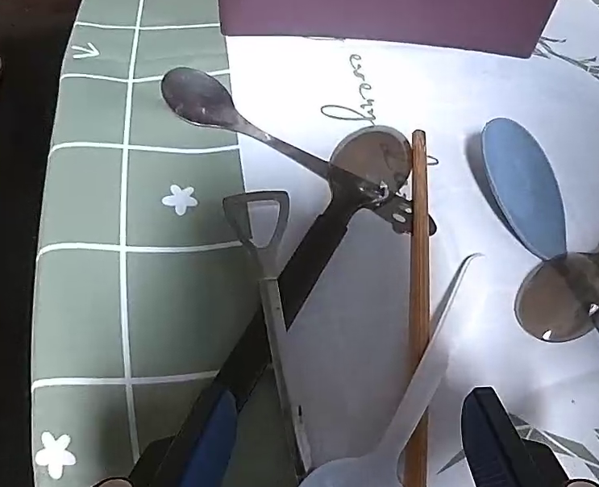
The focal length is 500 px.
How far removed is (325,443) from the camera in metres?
0.145

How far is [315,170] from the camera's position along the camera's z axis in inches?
8.03

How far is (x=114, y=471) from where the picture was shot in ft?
0.434

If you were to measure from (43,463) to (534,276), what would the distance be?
0.189 metres

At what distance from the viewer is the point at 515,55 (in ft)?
0.849

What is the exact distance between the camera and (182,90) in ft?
0.718

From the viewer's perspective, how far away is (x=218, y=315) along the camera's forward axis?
0.166 meters

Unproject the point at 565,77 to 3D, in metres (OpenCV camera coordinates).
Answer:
(0.158, -0.103, 0.256)

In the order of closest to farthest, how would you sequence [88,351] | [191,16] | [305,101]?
[88,351] < [305,101] < [191,16]

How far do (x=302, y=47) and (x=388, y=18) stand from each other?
0.048 metres

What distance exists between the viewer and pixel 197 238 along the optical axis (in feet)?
0.596

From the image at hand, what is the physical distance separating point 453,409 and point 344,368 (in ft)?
0.129

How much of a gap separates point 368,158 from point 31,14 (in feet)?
0.761

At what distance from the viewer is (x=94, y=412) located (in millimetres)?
140

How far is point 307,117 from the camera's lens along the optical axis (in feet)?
0.724

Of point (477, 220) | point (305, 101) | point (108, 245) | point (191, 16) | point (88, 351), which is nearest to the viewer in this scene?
point (88, 351)

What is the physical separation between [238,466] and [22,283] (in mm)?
101

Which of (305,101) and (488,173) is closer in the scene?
(488,173)

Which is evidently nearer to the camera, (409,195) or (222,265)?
(222,265)

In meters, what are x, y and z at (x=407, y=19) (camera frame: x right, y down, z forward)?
(0.055, -0.120, 0.241)

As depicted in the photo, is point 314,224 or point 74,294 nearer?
point 74,294

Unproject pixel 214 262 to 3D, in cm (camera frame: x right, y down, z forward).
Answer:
(-3.1, 0.7, 17.7)

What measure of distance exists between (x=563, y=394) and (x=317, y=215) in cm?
11.6
